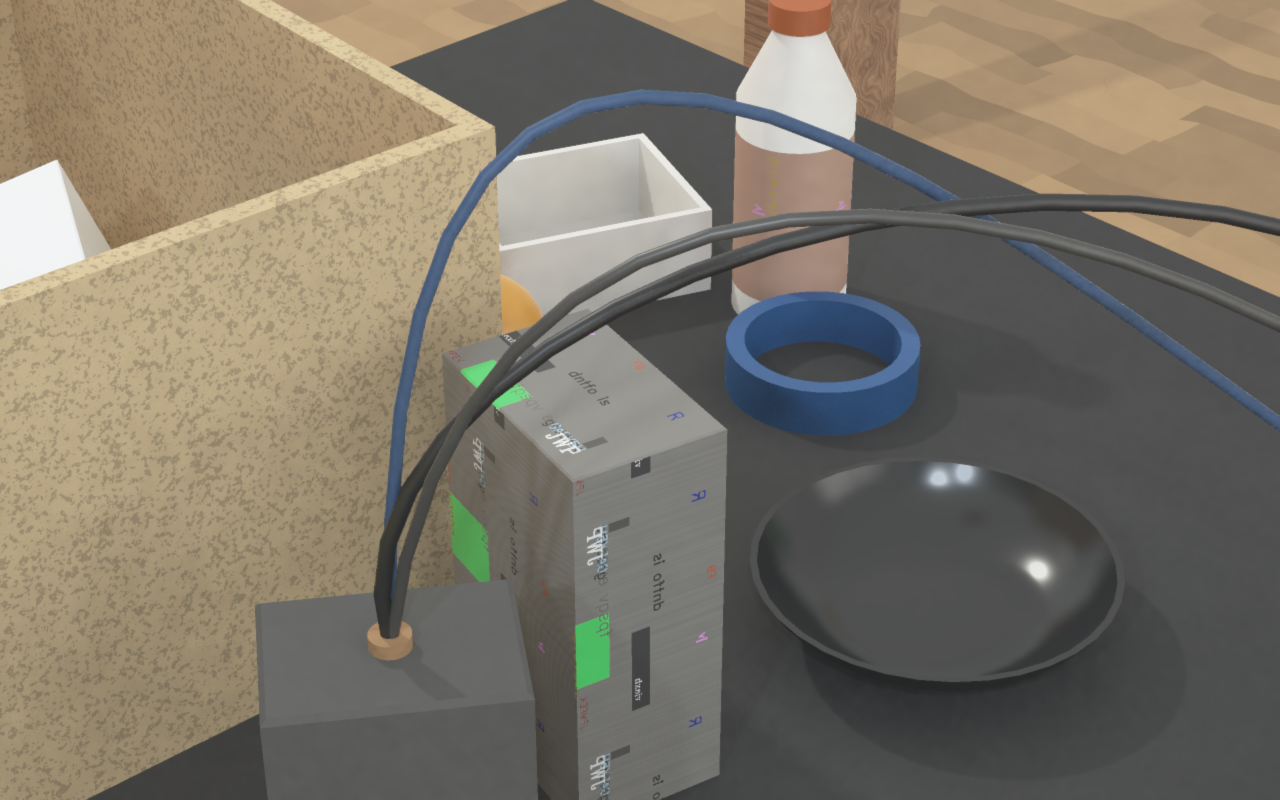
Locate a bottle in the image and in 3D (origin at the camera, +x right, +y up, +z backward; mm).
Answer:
(791, 160), at (73, 116, -1152)

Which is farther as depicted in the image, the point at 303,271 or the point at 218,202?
the point at 218,202

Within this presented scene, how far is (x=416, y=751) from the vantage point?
28.55 inches

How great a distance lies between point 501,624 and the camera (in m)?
0.75

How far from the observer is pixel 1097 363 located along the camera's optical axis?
1.18 meters

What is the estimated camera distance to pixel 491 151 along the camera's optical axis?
91.1 cm

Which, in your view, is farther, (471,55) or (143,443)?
(471,55)

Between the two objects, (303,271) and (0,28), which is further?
(0,28)

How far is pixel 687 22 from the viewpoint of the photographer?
9.916ft

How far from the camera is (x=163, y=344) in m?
0.85

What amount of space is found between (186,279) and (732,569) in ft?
0.99

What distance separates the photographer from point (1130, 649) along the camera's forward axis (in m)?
0.99

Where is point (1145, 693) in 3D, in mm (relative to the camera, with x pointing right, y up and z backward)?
(205, -119, -967)

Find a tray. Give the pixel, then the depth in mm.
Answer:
[590,202], 1291 mm

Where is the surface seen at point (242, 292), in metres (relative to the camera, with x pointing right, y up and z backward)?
(-0.143, 0.039, -0.860)

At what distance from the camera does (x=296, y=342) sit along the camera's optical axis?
0.89 metres

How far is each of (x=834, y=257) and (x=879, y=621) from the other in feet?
0.82

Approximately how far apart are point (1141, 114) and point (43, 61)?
6.067 feet

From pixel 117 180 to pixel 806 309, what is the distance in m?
0.34
